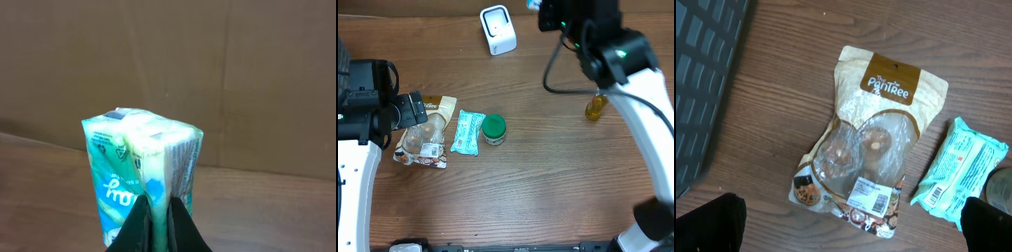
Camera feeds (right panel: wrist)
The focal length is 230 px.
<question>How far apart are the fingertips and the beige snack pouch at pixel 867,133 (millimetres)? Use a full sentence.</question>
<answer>The Euclidean distance from the gripper fingertips to the beige snack pouch at pixel 867,133 is 191 millimetres.</answer>
